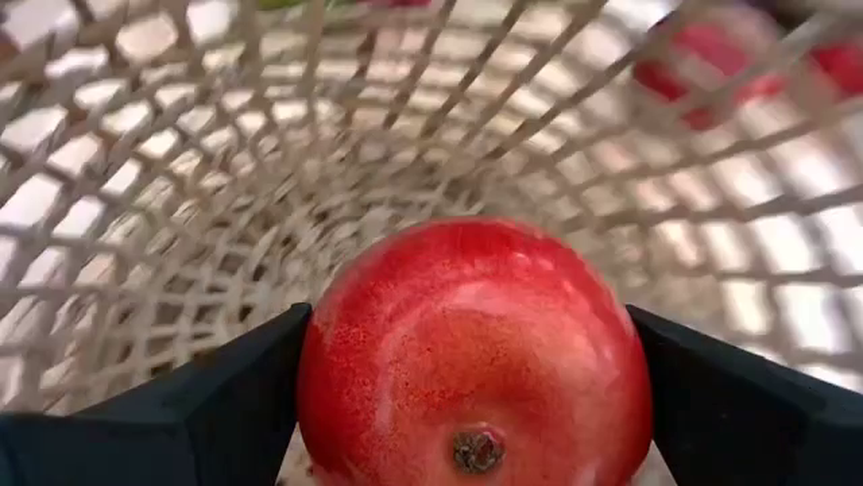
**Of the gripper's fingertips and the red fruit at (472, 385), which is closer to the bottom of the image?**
The red fruit at (472, 385)

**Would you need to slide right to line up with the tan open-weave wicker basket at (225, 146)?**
No

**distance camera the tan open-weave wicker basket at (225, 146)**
226mm

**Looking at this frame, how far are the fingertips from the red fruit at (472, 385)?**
36mm

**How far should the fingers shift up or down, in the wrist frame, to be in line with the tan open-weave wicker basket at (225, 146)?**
Up: 25mm

